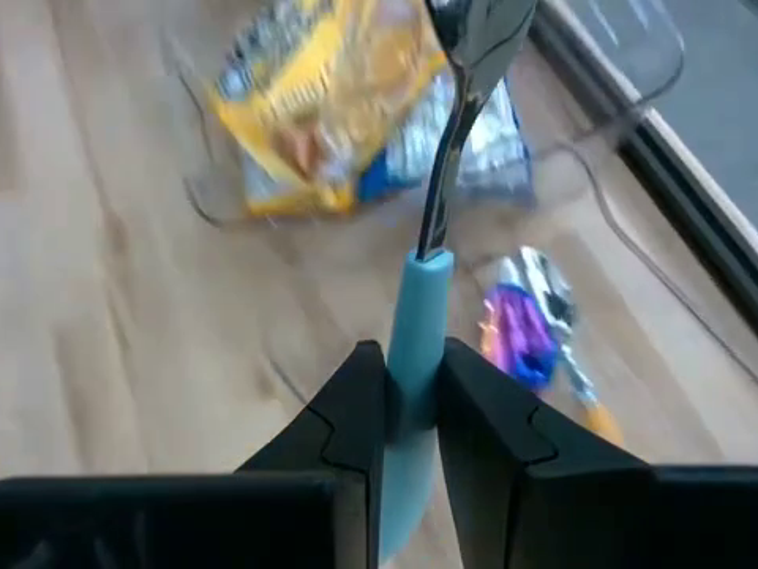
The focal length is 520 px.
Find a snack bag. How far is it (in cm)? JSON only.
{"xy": [333, 62], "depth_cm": 28.9}
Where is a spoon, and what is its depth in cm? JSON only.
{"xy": [482, 26], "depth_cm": 8.7}
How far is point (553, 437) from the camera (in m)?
0.067
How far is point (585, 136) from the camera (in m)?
0.354
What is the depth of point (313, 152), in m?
0.286
